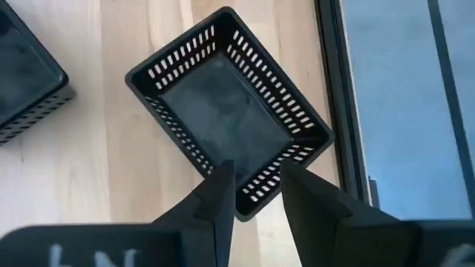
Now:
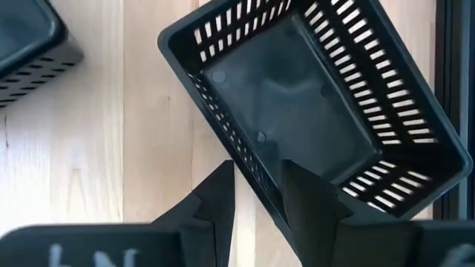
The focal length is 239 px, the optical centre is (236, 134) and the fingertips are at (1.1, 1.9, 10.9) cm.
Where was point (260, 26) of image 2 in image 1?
[197, 62]
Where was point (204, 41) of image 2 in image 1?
[157, 76]
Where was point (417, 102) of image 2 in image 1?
[296, 101]
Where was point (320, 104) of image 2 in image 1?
[246, 110]
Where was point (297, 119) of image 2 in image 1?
[231, 123]
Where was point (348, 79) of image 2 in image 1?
[261, 91]
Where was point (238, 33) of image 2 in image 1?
[181, 68]
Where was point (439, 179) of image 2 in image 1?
[316, 148]
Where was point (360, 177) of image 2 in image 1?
[279, 157]
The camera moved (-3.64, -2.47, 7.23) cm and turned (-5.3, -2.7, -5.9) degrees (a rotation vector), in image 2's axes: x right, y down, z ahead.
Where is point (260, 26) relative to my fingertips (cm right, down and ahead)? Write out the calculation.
In image 1: (197, 62)
Lens distortion: small
Corrected for the turn = (197, 62) rotated by (5.3, 2.7, 5.9) degrees = (216, 34)
Disparity in x = 216 - 260 = -44 px
Pixels from centre = 216 - 236 = -20 px
Depth = (focal length * move right - pixels from centre * move ahead) / disparity = (239 * (-3.64) - (-20) * 7.23) / (-44) = (-869.96 - (-144.6)) / (-44) = -725.36 / (-44) = 16.5 cm
Right of the camera = (x - centre x) * depth / focal length = (260 - 236) * 16.5 / 239 = 1.7 cm
Down from the camera = (y - centre y) * depth / focal length = (26 - 134) * 16.5 / 239 = -7.5 cm
Offset = (right, down, depth) - fingertips = (1.7, -7.5, 16.5) - (1.1, 1.9, 10.9) = (0.6, -9.4, 5.6) cm
Is that point where the fingertips would close? no
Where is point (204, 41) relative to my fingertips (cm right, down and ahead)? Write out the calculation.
In image 1: (157, 76)
Lens distortion: small
Corrected for the turn = (157, 76) rotated by (5.3, 2.7, 5.9) degrees = (175, 46)
Disparity in x = 175 - 204 = -29 px
Pixels from centre = 175 - 236 = -61 px
Depth = (focal length * move right - pixels from centre * move ahead) / disparity = (239 * (-3.64) - (-61) * 7.23) / (-29) = (-869.96 - (-441.03)) / (-29) = -428.93 / (-29) = 14.8 cm
Right of the camera = (x - centre x) * depth / focal length = (204 - 236) * 14.8 / 239 = -2.0 cm
Down from the camera = (y - centre y) * depth / focal length = (41 - 134) * 14.8 / 239 = -5.8 cm
Offset = (right, down, depth) - fingertips = (-2.0, -5.8, 14.8) - (1.1, 1.9, 10.9) = (-3.1, -7.7, 3.9) cm
Is that point where the fingertips would close? no
